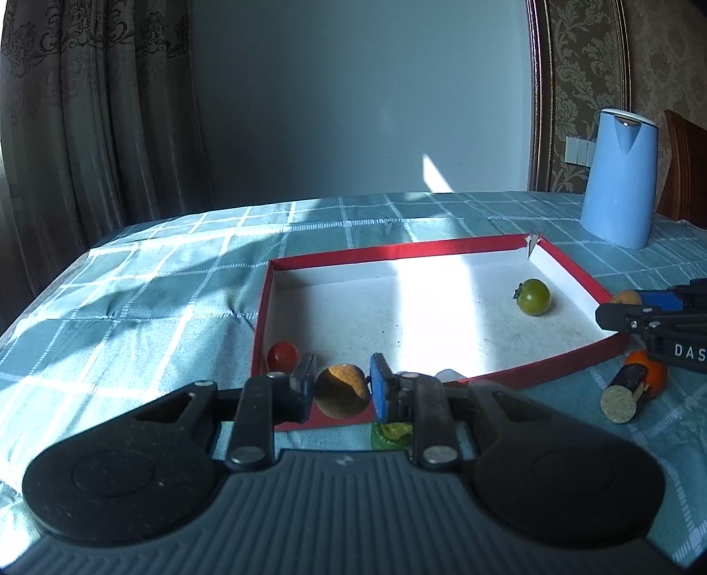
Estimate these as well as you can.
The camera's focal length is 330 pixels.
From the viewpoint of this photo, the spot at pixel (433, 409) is 79 mm away.
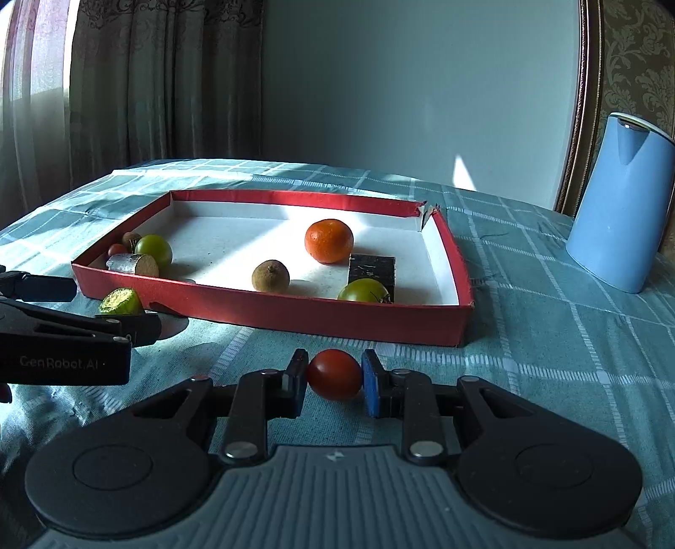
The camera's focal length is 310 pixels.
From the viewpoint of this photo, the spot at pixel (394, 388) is 97 mm away.
